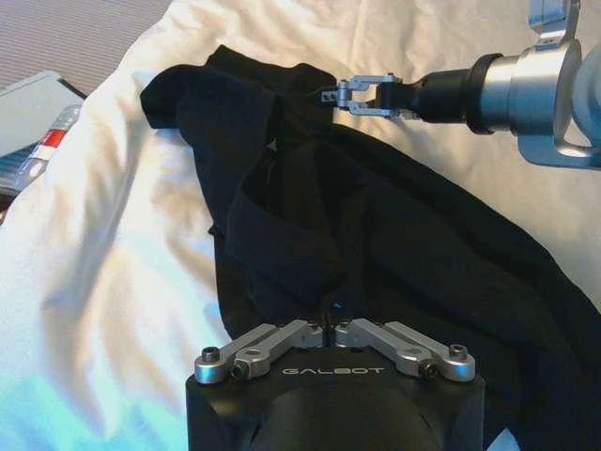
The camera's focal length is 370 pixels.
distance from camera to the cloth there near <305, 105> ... 442 mm.
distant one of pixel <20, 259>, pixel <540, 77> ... Pixel <20, 259>.
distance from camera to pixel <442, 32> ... 630 mm.
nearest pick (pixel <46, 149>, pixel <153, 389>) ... Pixel <153, 389>.
